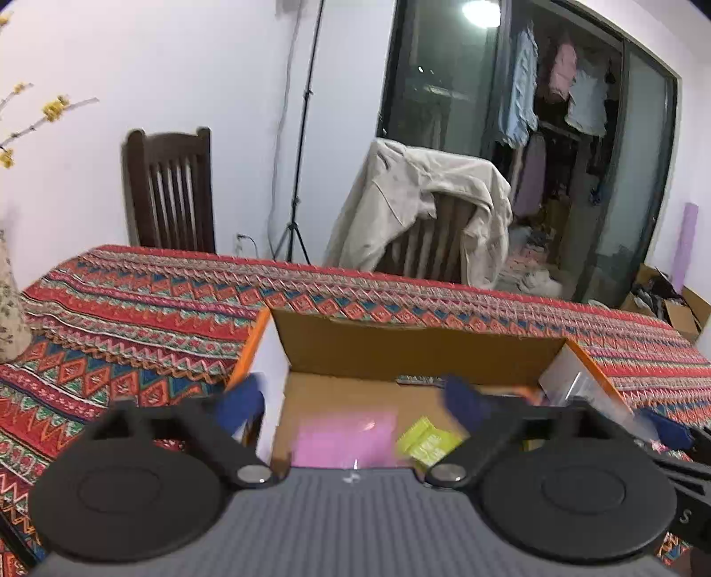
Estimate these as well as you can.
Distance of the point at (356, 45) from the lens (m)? 1.351
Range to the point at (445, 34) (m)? 1.434
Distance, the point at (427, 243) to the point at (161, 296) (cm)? 89.7
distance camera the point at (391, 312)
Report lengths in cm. 46.2
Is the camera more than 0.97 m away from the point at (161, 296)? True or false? false
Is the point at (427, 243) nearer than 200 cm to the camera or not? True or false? true
